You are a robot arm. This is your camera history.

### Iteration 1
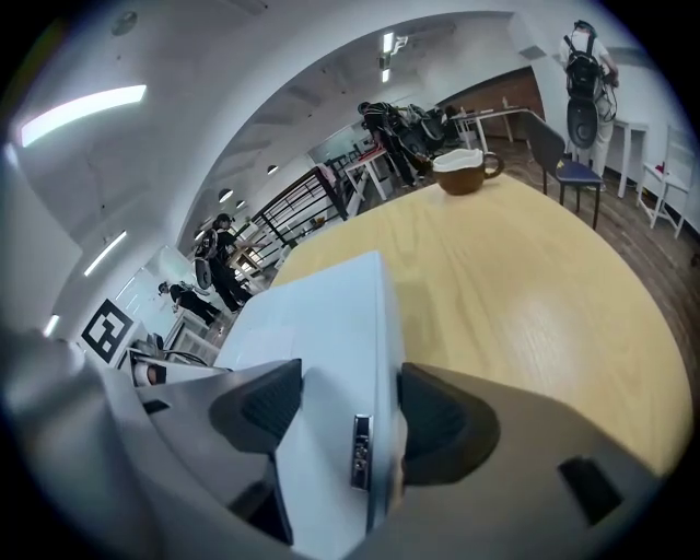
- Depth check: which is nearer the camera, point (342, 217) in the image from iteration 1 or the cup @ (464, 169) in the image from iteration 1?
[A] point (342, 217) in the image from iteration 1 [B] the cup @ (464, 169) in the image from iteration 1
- B

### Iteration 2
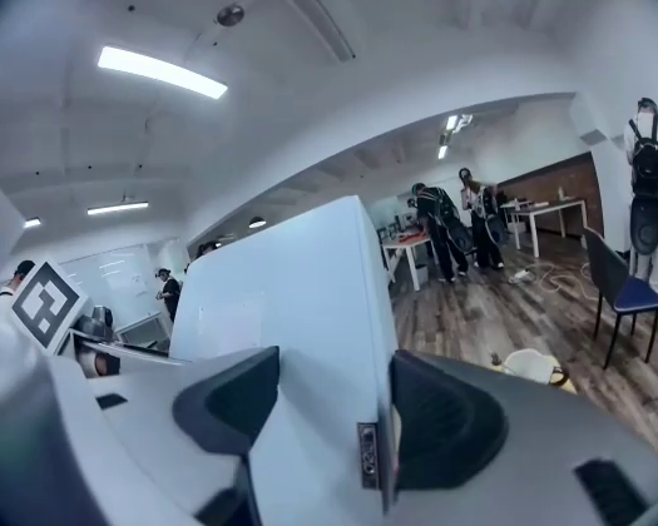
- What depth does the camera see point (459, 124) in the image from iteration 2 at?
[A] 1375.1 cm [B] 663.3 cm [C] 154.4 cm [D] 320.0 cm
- D
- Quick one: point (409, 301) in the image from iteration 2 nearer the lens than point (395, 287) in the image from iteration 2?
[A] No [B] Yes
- B
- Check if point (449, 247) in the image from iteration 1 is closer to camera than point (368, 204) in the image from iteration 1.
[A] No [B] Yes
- B
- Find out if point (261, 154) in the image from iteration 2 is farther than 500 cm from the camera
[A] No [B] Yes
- A
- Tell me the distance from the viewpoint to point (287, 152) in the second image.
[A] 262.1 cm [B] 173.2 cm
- A
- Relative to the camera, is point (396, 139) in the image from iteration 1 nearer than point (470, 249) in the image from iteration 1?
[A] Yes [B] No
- B
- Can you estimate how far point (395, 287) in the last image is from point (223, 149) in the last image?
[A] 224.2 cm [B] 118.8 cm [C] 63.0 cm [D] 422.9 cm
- D
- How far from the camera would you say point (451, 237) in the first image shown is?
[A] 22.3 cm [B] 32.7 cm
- A
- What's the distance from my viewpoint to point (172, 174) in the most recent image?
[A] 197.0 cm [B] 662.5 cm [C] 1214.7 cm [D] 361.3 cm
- D
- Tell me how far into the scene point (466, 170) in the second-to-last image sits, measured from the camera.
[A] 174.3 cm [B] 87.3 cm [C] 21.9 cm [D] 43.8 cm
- C
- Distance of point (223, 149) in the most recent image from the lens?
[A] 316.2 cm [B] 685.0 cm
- A
